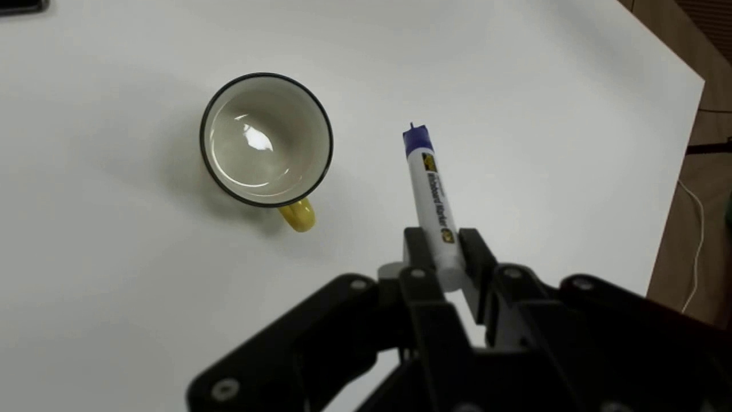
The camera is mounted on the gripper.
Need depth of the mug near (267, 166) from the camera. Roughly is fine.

around 0.37 metres

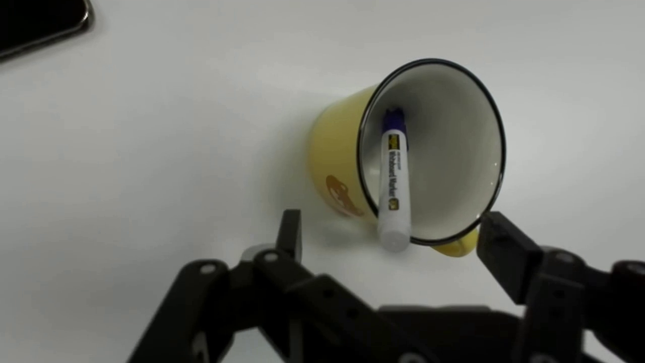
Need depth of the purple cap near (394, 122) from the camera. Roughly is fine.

around 0.24 metres

